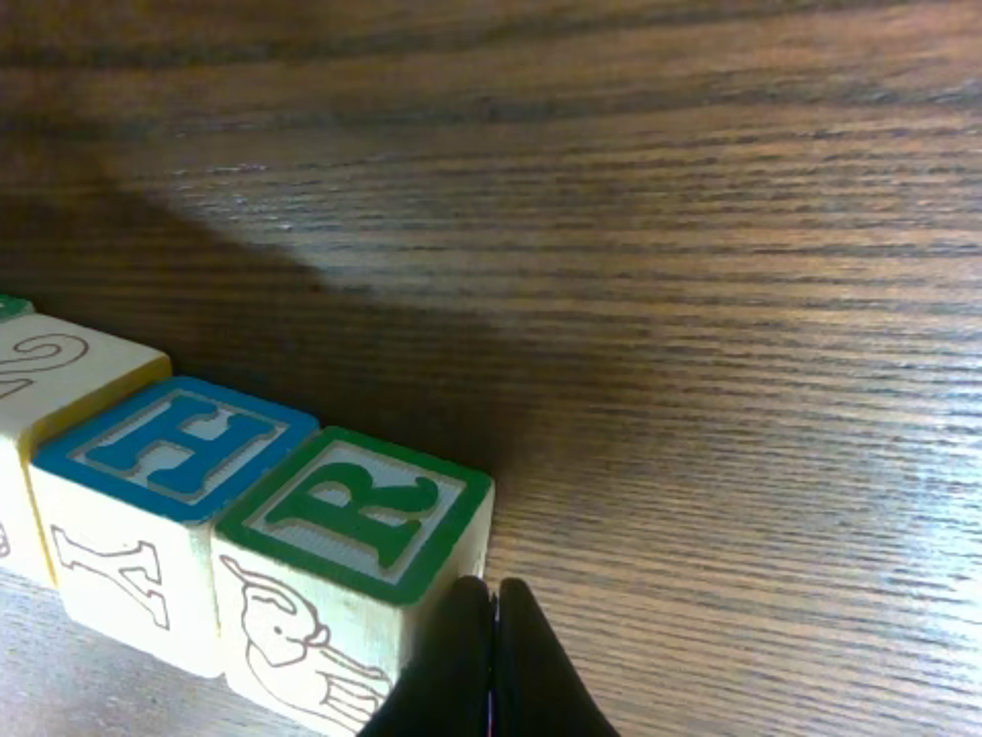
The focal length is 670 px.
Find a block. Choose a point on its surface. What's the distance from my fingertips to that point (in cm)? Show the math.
Where the fingertips would meet: pixel (483, 610), depth ≈ 9.5 cm
Block: pixel (148, 469), depth ≈ 9.2 cm
Ahead = object depth - fingertip depth = 9.2 - 9.5 = -0.3 cm
Right of the fingertips ≈ -4.7 cm
Down from the fingertips ≈ -2.0 cm
Distance = sqrt(ahead^2 + right^2 + down^2) = sqrt((-0.3)^2 + (-4.7)^2 + (-2.0)^2) = 5.1 cm
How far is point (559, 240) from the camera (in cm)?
8.7
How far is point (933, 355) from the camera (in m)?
0.076
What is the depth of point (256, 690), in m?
0.093
